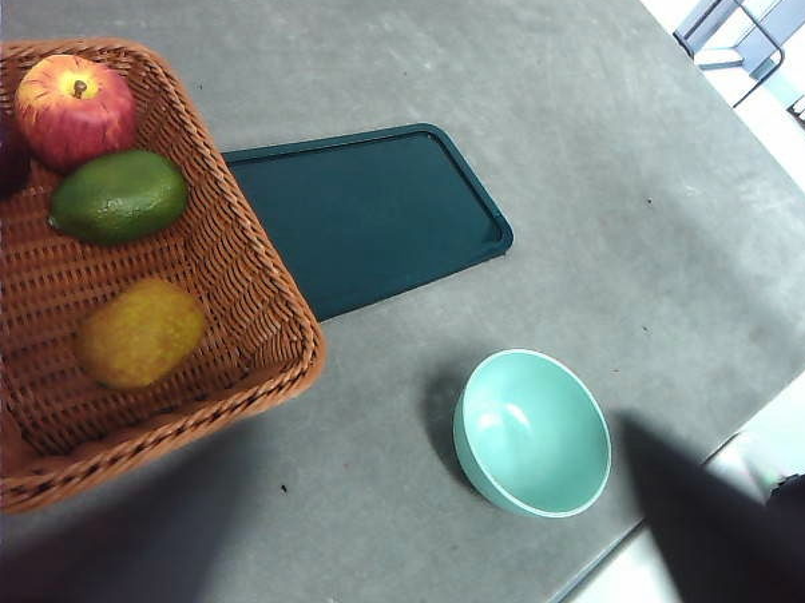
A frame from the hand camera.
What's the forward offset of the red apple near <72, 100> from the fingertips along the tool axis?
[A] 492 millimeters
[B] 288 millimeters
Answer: [B] 288 millimeters
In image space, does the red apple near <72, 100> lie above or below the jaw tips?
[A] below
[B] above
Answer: [B] above
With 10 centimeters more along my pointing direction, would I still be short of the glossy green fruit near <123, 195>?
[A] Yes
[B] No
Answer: [A] Yes
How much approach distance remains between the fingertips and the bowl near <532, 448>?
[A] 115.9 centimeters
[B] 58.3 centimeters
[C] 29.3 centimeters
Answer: [C] 29.3 centimeters
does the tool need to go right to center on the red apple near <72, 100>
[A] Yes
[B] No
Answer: [B] No
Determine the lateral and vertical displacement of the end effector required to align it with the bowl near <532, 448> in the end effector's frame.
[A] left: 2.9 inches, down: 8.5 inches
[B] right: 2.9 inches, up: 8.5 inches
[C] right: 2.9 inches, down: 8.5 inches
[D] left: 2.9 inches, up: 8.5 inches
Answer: [C] right: 2.9 inches, down: 8.5 inches
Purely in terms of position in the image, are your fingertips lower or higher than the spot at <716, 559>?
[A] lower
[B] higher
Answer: [B] higher
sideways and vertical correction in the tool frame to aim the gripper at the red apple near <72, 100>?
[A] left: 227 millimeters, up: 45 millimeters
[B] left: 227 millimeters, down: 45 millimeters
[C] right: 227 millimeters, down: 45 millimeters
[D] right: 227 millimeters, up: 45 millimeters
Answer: [A] left: 227 millimeters, up: 45 millimeters
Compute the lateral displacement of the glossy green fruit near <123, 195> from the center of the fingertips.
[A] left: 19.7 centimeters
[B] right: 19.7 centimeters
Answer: [A] left: 19.7 centimeters
